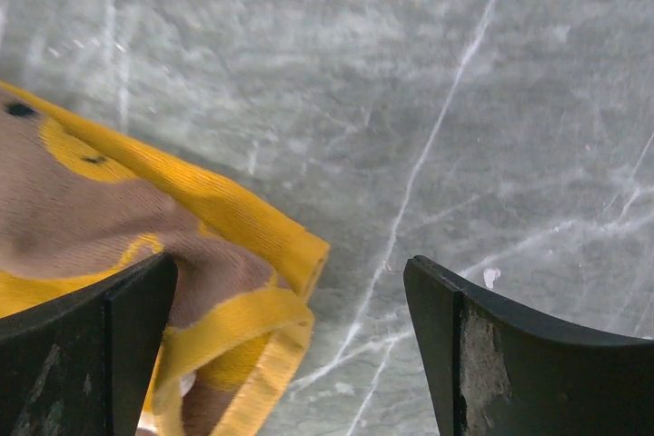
Along the gripper's pointing direction, the towel seen at column 49, row 200 lies ahead of the fingertips by 0.9 in.
The lateral shift required before the jaws line up with the towel seen at column 49, row 200 is 3.8 in to the left.
